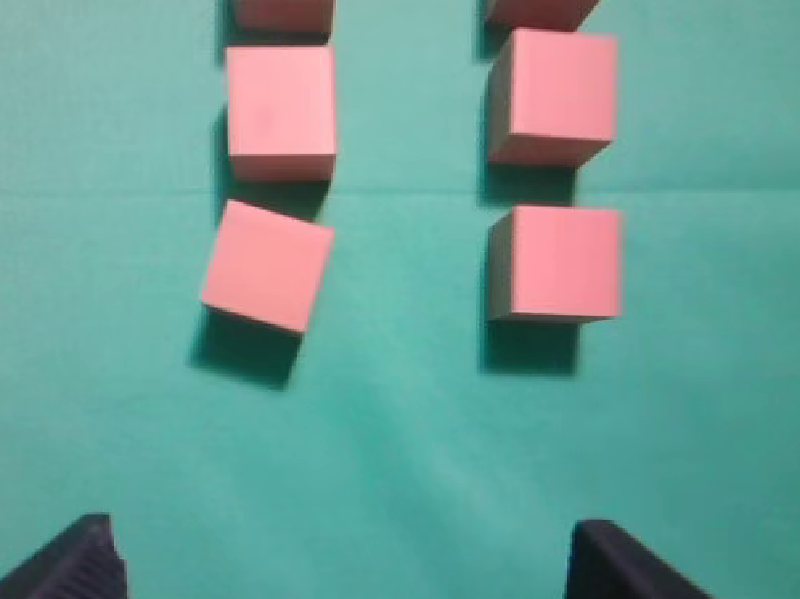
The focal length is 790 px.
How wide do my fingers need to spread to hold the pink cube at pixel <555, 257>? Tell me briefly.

Side to side, the width of the pink cube at pixel <555, 257> is about 3.7 centimeters.

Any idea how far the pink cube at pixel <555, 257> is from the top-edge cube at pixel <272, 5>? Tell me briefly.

Straight-line distance, the pink cube at pixel <555, 257> to the top-edge cube at pixel <272, 5>: 11.0 centimeters.

